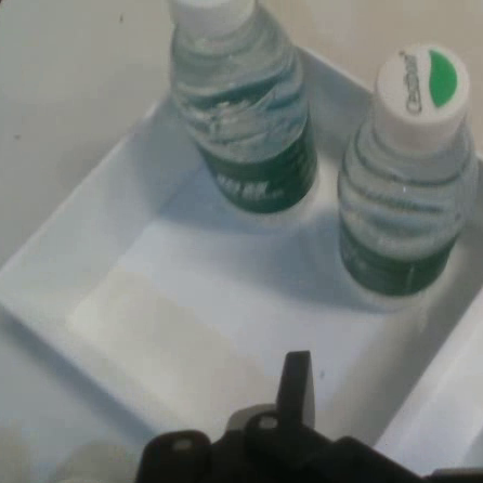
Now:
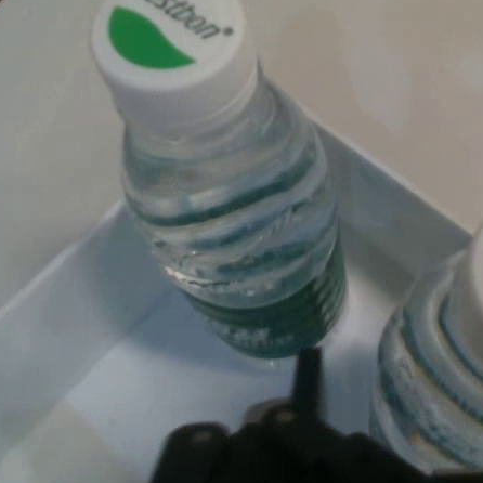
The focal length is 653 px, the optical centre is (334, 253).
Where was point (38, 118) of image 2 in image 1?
[63, 58]
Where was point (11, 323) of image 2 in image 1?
[88, 194]
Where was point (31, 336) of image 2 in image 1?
[100, 206]
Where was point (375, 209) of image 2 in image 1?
[333, 103]
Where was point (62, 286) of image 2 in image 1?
[118, 168]
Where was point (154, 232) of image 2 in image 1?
[191, 111]
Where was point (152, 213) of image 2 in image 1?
[190, 97]
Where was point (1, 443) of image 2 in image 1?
[79, 292]
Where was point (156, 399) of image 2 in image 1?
[186, 256]
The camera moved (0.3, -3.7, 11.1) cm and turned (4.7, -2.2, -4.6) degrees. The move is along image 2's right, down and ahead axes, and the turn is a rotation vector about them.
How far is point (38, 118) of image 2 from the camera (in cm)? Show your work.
In image 1: (63, 58)
Lens distortion: small
Corrected for the turn = (63, 58) rotated by (-4.7, 2.2, 4.6) degrees = (111, 98)
Shift in x = 111 - 38 = 73 px
Pixels from centre = 111 - 334 = -223 px
Depth = (focal length × move right - pixels from centre × move ahead) / shift = (653 × 0.3 - (-223) × 11.1) / 73 = (195.9 - (-2475.3)) / 73 = 2671.2 / 73 = 36.6 cm
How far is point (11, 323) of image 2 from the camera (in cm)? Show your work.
In image 1: (88, 194)
Lens distortion: small
Corrected for the turn = (88, 194) rotated by (-4.7, 2.2, 4.6) degrees = (121, 230)
Shift in x = 121 - 11 = 110 px
Pixels from centre = 121 - 334 = -213 px
Depth = (focal length × move right - pixels from centre × move ahead) / shift = (653 × 0.3 - (-213) × 11.1) / 110 = (195.9 - (-2364.3)) / 110 = 2560.2 / 110 = 23.3 cm
